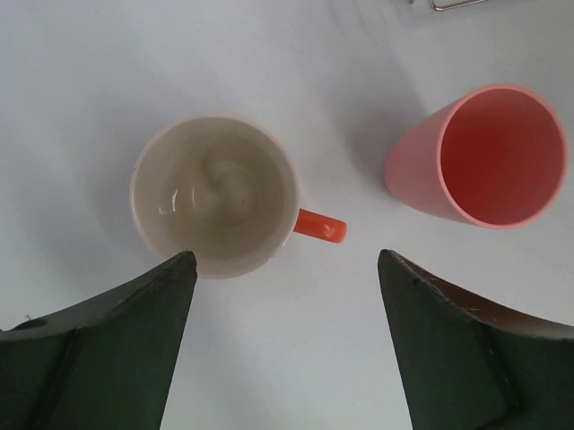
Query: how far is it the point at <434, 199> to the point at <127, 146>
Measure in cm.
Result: 21.5 cm
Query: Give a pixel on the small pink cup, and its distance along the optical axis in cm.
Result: <489, 158>, 24.1 cm
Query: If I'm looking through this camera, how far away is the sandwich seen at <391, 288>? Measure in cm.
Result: no sandwich visible
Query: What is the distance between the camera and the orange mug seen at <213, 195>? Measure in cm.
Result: 26.6 cm
